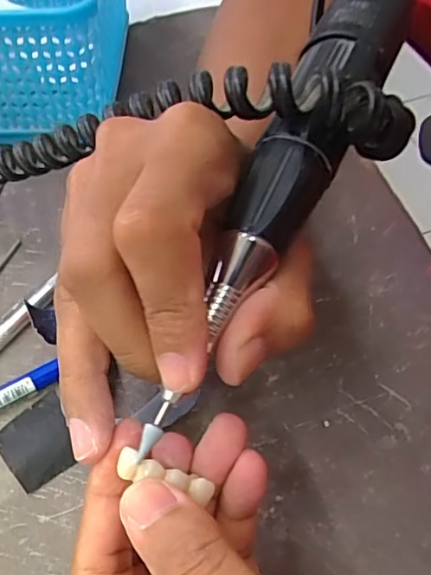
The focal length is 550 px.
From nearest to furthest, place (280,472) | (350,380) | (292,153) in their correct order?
(292,153)
(280,472)
(350,380)

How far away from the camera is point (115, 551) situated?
0.142 meters

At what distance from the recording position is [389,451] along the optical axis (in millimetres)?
218

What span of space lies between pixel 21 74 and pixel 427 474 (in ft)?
0.821

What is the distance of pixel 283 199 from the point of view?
167mm

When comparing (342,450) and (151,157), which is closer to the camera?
(151,157)

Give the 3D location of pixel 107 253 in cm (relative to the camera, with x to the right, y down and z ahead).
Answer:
(-2.9, -0.8, 14.4)

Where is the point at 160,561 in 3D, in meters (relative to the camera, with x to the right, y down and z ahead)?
(-0.014, 0.069, 0.128)

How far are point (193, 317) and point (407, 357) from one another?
0.447 feet

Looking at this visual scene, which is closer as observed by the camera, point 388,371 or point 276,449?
point 276,449

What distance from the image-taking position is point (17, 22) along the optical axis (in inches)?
9.71

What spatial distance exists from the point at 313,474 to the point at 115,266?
122mm

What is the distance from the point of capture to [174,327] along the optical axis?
14.2 centimetres

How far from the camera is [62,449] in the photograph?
0.209 m

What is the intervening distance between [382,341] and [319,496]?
7.6cm

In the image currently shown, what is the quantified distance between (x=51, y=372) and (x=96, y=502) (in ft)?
0.289

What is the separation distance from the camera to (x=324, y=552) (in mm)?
194

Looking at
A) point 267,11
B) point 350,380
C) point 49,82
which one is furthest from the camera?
point 267,11

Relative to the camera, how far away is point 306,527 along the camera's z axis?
0.652ft

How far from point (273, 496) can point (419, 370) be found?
0.280 ft

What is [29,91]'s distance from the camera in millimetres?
274

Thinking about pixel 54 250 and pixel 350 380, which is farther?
pixel 54 250

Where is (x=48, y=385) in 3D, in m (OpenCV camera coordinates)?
(-0.072, 0.042, 0.224)
